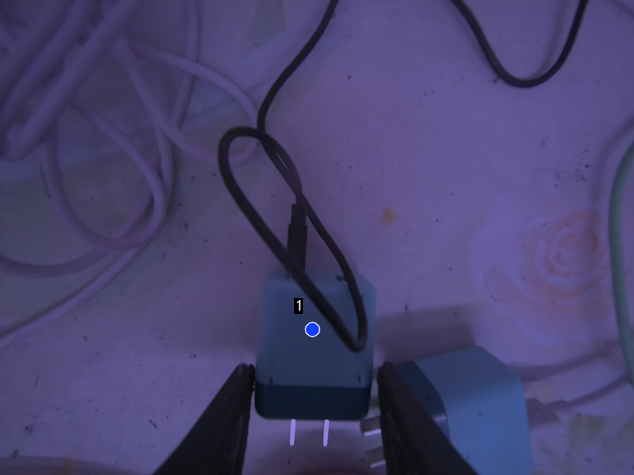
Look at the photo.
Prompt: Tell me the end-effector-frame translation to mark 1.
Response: Go 0 millimetres to the left, 20 millimetres up and 4 millimetres forward.

